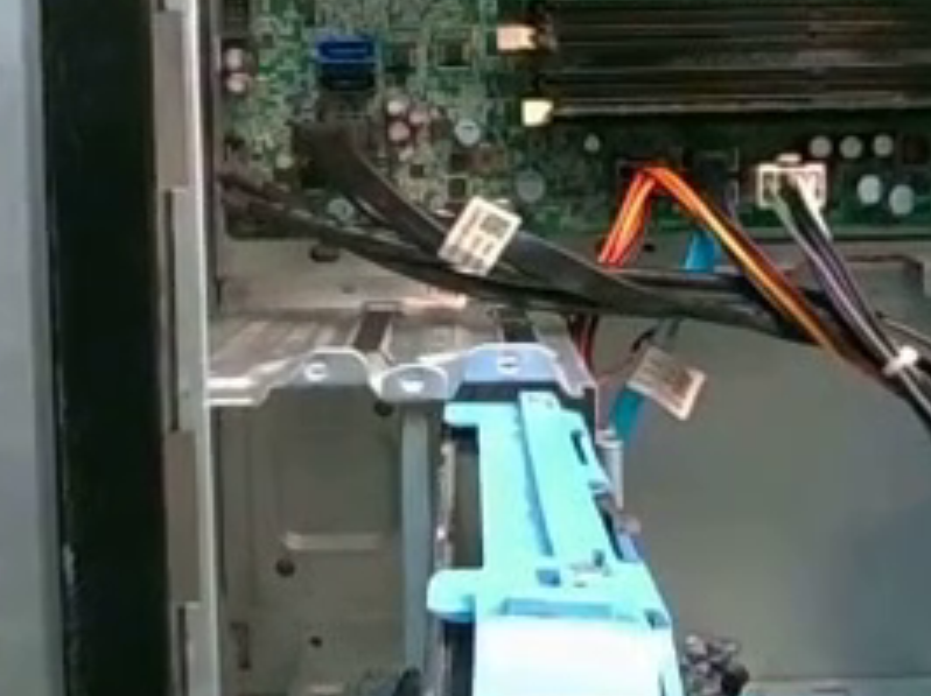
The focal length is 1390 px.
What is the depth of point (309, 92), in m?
0.40
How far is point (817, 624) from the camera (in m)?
0.42
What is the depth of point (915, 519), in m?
0.42
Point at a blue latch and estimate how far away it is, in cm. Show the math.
Location: (568, 613)
Opposite edges: (430, 610), (648, 574)
Size in pixels = sqrt((648 - 430)^2 + (610 - 574)^2) = 221 px
Actual size ≈ 2.3 cm
Distance = focal length * actual size / size in pixels = 1390 * 2.3 / 221 = 14.5 cm
